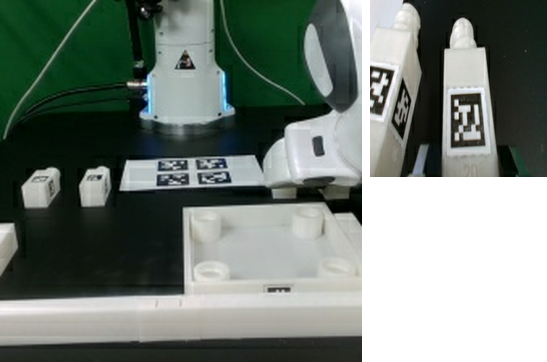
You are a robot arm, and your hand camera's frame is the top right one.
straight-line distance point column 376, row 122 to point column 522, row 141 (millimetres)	104
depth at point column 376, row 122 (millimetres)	74
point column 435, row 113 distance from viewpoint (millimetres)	108
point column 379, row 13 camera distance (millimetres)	148
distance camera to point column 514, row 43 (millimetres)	134
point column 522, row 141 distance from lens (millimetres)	101
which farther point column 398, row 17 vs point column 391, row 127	point column 398, row 17
